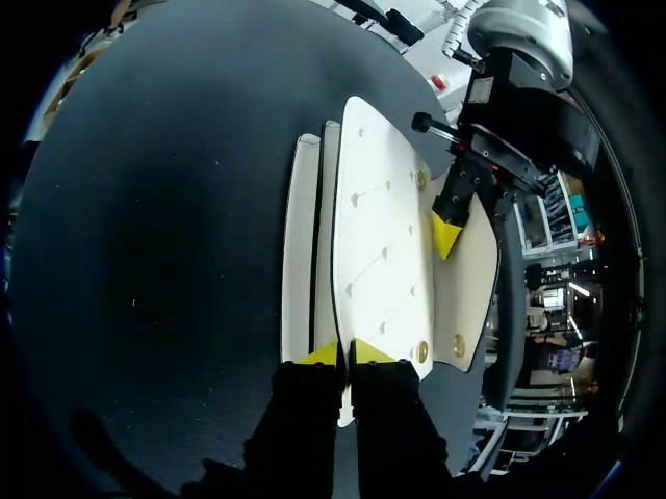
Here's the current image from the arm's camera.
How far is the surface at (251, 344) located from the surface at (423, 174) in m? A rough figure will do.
0.20 metres

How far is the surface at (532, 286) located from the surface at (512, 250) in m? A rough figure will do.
0.82 metres

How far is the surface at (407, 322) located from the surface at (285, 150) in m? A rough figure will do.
0.16 metres

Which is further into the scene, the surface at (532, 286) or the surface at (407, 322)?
the surface at (532, 286)

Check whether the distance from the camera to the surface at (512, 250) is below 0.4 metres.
no

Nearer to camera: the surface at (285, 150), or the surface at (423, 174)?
the surface at (285, 150)

